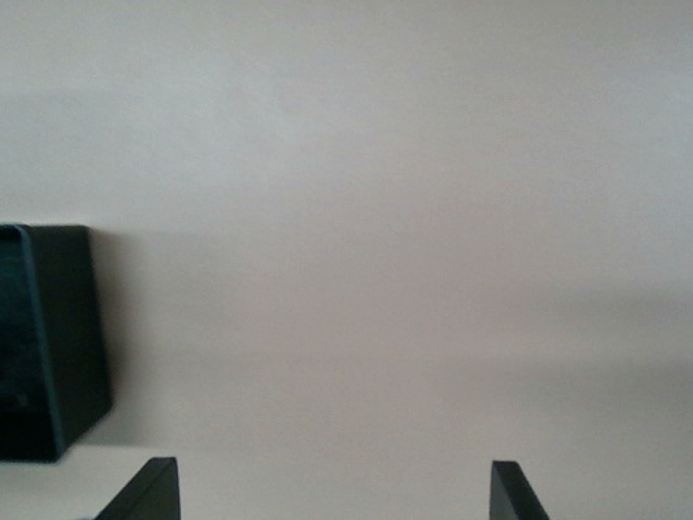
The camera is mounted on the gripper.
Q: What's the camera depth reading for the box @ 17,346, in cm?
A: Approx. 61.9 cm
Q: What distance separates the point at 423,465 from the camera, in cm?
A: Approx. 56.9 cm
Q: How far back from the lens is the point at 295,422, in cm?
A: Approx. 58.9 cm
Q: Where along the depth axis is the point at 403,449, counting from the camera, in cm?
A: Approx. 57.0 cm
Q: Need depth of the point at 469,173 from the camera. Use cm.
A: Approx. 51.9 cm
Q: The point at 630,268 or the point at 243,459: which one is farther away from the camera?
A: The point at 243,459
Q: Measure how far the point at 469,173 and the box @ 17,346 are from each other. Use cm.
A: Approx. 54.0 cm
Q: depth of the point at 260,29
Use cm.
A: Approx. 53.8 cm
